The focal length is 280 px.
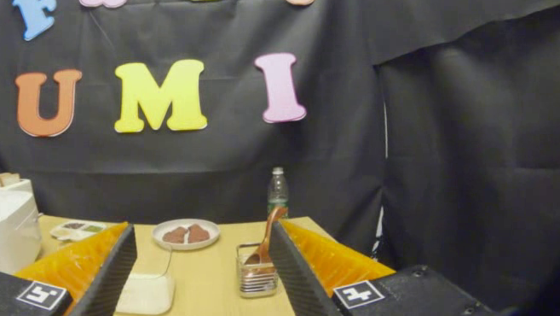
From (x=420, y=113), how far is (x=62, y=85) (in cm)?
140.2

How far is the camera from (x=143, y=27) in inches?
33.92

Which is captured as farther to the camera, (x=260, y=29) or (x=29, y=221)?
(x=260, y=29)

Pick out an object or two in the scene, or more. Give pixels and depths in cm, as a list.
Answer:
- holder [257, 274]: 47.2 cm
- rice tray [147, 295]: 43.8 cm

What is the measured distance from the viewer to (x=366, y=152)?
1138mm

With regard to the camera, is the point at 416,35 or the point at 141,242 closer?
the point at 141,242

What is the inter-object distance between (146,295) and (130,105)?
0.79 m

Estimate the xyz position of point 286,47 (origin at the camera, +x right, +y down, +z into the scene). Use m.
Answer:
(0.049, -0.504, 1.038)

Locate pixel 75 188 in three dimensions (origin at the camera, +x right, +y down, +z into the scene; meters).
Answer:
(-0.765, 0.165, 0.828)

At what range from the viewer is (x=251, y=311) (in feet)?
1.45

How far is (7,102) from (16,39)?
335 mm

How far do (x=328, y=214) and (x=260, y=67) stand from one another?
72.9 cm

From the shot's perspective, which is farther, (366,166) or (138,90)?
(366,166)

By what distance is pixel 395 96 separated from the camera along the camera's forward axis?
105.1 cm

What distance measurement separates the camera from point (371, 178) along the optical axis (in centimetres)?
115.3

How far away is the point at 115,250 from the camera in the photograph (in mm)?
108

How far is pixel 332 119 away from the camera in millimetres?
1103

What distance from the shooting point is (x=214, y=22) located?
958 millimetres
